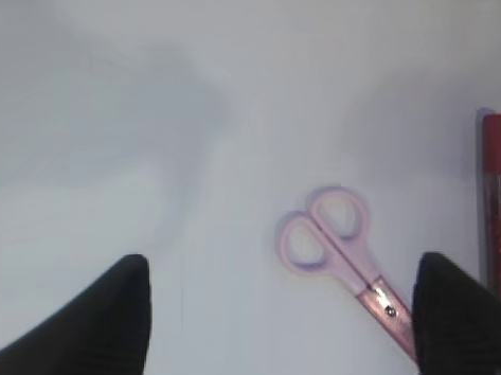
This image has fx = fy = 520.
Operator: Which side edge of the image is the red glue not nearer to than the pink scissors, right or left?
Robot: Left.
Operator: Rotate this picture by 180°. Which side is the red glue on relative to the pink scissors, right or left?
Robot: Left.
